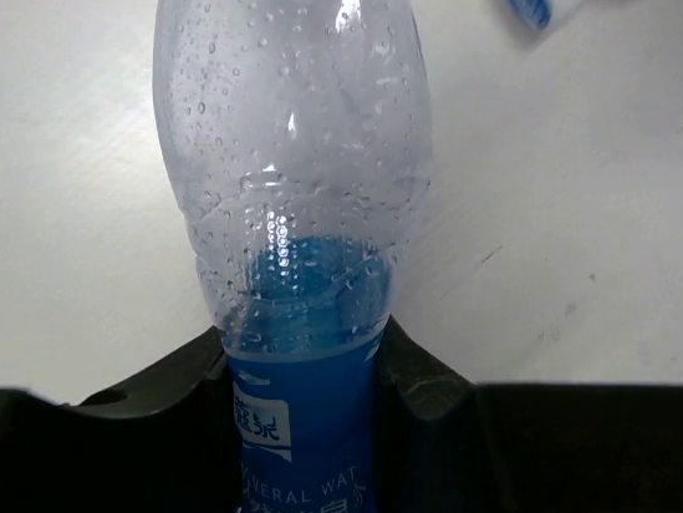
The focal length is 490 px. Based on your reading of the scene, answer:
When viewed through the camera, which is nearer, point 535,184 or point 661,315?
point 535,184

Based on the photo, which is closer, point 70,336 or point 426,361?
point 426,361

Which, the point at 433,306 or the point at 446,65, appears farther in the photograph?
the point at 433,306

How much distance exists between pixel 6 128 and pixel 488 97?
20.7cm

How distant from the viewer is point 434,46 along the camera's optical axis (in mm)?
212

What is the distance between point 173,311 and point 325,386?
5.71 inches

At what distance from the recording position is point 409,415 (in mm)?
66

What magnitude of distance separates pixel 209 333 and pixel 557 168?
0.615ft

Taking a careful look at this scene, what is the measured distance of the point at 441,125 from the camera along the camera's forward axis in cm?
21.9

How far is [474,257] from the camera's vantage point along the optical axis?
235 millimetres

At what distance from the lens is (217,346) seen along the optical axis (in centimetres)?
10.2

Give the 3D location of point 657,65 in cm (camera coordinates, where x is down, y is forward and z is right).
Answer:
(-8.8, 22.5, 14.6)

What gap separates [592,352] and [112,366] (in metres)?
0.24

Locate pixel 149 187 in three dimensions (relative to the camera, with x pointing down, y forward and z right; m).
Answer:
(-0.030, 0.210, -0.083)

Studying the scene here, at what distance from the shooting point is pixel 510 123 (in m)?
0.22

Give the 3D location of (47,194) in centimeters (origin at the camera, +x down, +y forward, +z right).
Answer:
(-2.6, 20.5, -12.6)

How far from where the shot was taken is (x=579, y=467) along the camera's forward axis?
0.101 ft

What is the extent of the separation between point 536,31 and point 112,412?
226 millimetres

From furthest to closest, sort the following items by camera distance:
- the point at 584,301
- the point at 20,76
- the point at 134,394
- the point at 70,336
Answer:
the point at 584,301 > the point at 70,336 > the point at 20,76 > the point at 134,394

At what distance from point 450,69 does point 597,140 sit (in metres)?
0.08

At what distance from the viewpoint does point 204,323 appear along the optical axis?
226 mm

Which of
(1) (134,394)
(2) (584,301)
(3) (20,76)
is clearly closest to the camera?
(1) (134,394)

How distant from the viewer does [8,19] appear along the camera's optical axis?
0.19 m
